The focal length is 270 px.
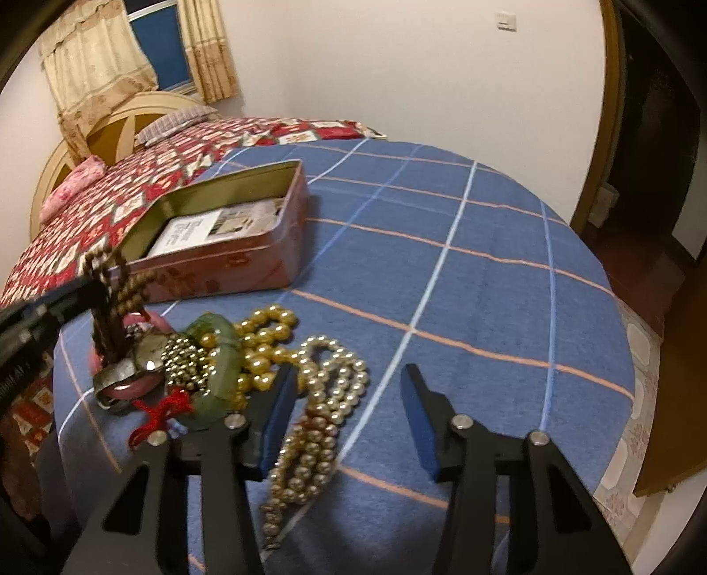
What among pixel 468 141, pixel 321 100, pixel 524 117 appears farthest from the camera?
pixel 321 100

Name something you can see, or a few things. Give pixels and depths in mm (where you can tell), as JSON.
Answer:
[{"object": "tin", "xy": [229, 265], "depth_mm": 183}, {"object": "pink bangle", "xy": [132, 389]}, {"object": "round table", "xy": [486, 287], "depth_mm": 175}, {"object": "green bangle", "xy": [220, 354]}, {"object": "pearl necklace", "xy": [327, 398]}]

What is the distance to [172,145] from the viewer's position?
0.97 metres

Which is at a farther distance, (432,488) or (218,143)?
(218,143)

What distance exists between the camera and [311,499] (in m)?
0.10

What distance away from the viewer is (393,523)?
0.09m

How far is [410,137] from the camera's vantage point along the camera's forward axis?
135.3 centimetres

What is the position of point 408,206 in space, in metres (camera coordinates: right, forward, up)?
(0.064, 0.257, 0.096)

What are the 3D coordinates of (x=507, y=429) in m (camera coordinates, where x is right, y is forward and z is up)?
(0.083, 0.109, -0.065)

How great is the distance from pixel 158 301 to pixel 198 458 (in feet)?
0.66

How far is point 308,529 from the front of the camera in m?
0.09

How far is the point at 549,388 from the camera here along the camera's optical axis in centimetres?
11.7

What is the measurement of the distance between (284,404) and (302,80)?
2431 mm

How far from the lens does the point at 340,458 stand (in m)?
0.12

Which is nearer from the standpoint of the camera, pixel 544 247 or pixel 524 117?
pixel 544 247

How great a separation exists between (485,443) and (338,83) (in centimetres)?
207.7

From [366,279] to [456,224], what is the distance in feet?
0.35

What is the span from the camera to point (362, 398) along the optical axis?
0.453ft
